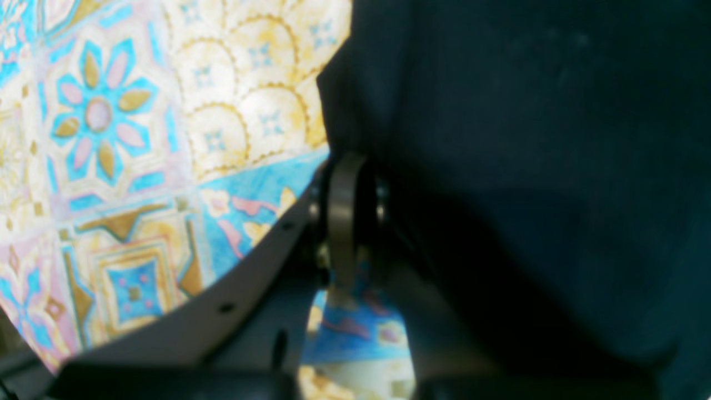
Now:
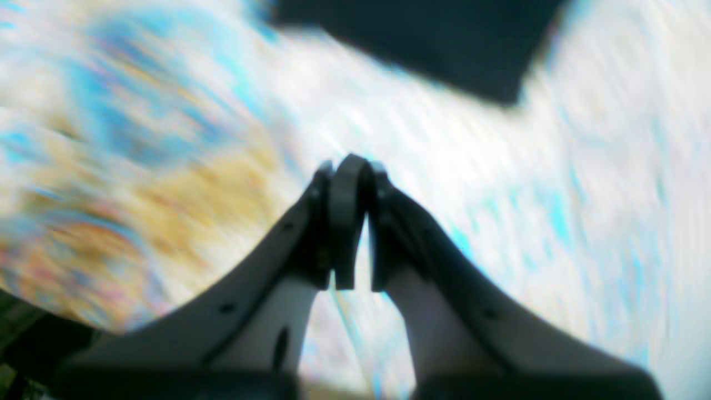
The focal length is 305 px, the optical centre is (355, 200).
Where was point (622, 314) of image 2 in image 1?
out of view
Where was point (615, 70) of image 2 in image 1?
out of view
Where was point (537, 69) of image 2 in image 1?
out of view
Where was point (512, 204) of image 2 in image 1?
out of view
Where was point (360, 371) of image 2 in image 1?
out of view
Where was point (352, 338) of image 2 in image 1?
out of view
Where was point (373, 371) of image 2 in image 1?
out of view
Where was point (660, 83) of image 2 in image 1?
out of view
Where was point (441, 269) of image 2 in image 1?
on the gripper
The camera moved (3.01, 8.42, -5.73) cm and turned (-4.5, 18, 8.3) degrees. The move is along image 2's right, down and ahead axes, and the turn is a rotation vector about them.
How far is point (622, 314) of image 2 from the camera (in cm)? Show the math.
In image 1: out of view, so can't triangulate
Estimated depth ~ 24.6 cm
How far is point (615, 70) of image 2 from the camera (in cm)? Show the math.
In image 1: out of view, so can't triangulate
Estimated depth ~ 20.0 cm
